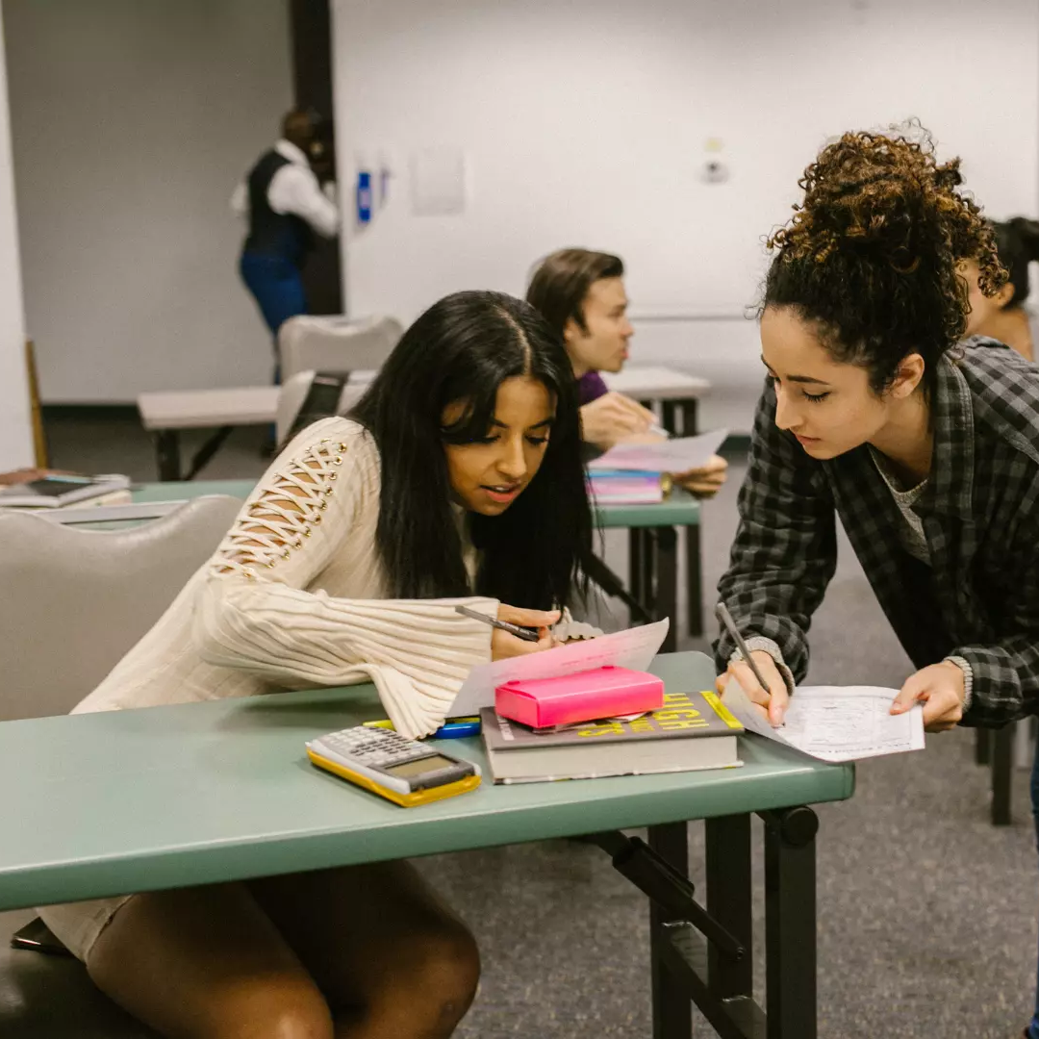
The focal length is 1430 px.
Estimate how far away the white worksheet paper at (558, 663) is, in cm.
139.5
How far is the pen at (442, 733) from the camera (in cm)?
143.4
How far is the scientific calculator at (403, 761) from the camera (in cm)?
130.1
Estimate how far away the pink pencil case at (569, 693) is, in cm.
137.8
